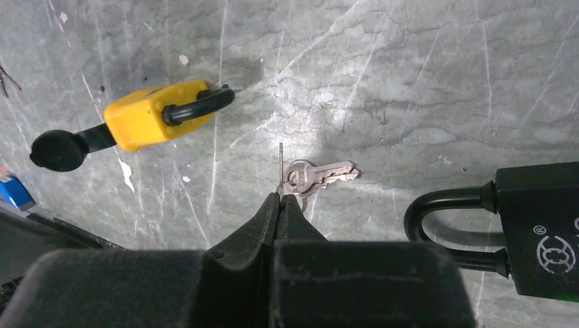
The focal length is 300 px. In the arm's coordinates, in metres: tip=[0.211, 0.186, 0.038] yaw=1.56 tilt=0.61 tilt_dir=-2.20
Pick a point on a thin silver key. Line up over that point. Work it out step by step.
Thin silver key: at (281, 168)
Going straight down, the gripper lands at: (307, 175)
Gap right in the picture ≈ -0.019 m
Gap up in the picture ≈ -0.002 m
Picture right, in the arm's axes = (cos(yaw), sin(yaw)) = (cos(1.56), sin(1.56)) = (0.011, 1.000)
Picture up, in the arm's axes = (-sin(yaw), cos(yaw)) = (-1.000, 0.011)
Move = gap right × picture right + gap up × picture up = -0.019 × (0.011, 1.000) + (-0.002) × (-1.000, 0.011) = (0.002, -0.019) m
New position = tip + move = (0.211, 0.186) + (0.002, -0.019) = (0.213, 0.167) m
Length of the move = √(0.002² + (-0.019)²) = 0.019 m
Lined up to begin with (within 0.02 m)? 0.019 < 0.02, so yes
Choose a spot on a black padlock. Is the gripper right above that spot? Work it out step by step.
Black padlock: at (539, 229)
Going straight down, the gripper lands at: (307, 175)
Gap right in the picture ≈ 0.100 m
Gap up in the picture ≈ 0.020 m, ignoring height (the point only appears below the landing spot because of the viewpoint)
Picture right, in the arm's axes = (cos(yaw), sin(yaw)) = (cos(1.56), sin(1.56)) = (0.011, 1.000)
Picture up, in the arm's axes = (-sin(yaw), cos(yaw)) = (-1.000, 0.011)
Move = gap right × picture right + gap up × picture up = 0.100 × (0.011, 1.000) + 0.020 × (-1.000, 0.011) = (-0.019, 0.100) m
New position = tip + move = (0.211, 0.186) + (-0.019, 0.100) = (0.192, 0.286) m
Length of the move = √((-0.019)² + 0.100²) = 0.102 m
Lined up (within 0.02 m)? 0.102 ≥ 0.02, so no
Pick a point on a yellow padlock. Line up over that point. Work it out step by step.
Yellow padlock: at (153, 118)
Going straight down, the gripper lands at: (307, 175)
Gap right in the picture ≈ -0.061 m
Gap up in the picture ≈ 0.037 m
Picture right, in the arm's axes = (cos(yaw), sin(yaw)) = (cos(1.56), sin(1.56)) = (0.011, 1.000)
Picture up, in the arm's axes = (-sin(yaw), cos(yaw)) = (-1.000, 0.011)
Move = gap right × picture right + gap up × picture up = -0.061 × (0.011, 1.000) + 0.037 × (-1.000, 0.011) = (-0.038, -0.061) m
New position = tip + move = (0.211, 0.186) + (-0.038, -0.061) = (0.173, 0.125) m
Length of the move = √((-0.038)² + (-0.061)²) = 0.072 m
Lined up to begin with (within 0.02 m)? 0.072 ≥ 0.02, so no
